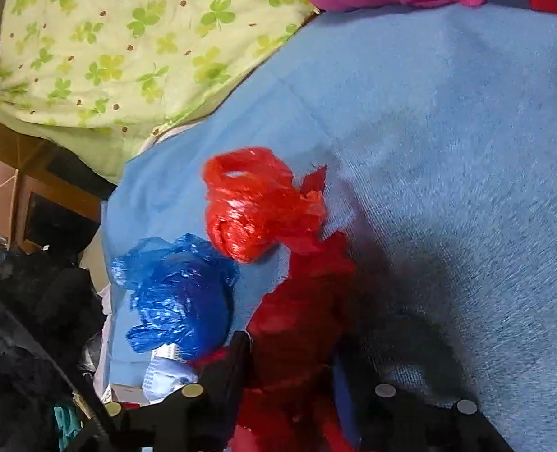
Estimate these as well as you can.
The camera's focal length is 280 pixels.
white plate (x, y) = No white plate visible.
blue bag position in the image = (179, 294)
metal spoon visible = No.
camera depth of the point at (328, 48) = 29.1 cm.
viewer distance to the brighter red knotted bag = 15.0 cm.
